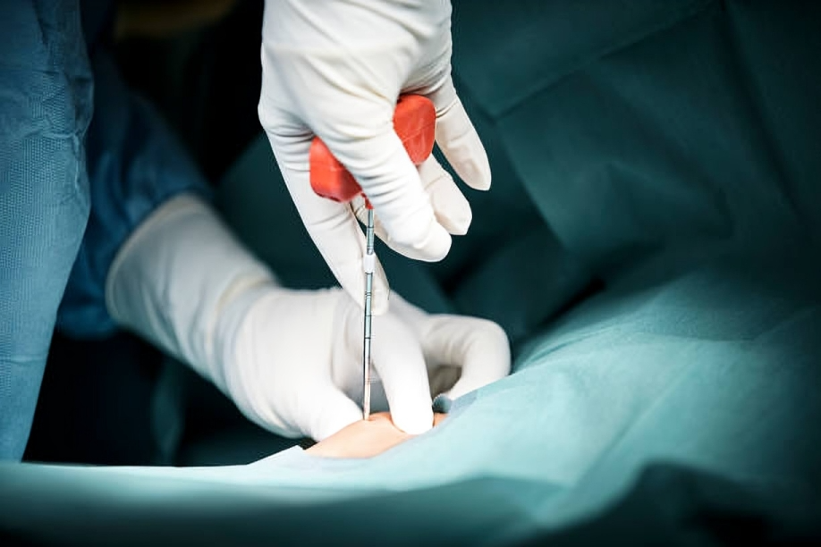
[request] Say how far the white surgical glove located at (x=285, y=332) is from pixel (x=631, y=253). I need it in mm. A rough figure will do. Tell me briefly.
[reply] 197 millimeters
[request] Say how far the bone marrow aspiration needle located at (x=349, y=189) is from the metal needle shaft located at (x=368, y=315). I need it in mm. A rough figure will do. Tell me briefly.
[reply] 80 millimeters
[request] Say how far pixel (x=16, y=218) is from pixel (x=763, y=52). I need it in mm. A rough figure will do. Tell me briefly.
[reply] 370 millimeters
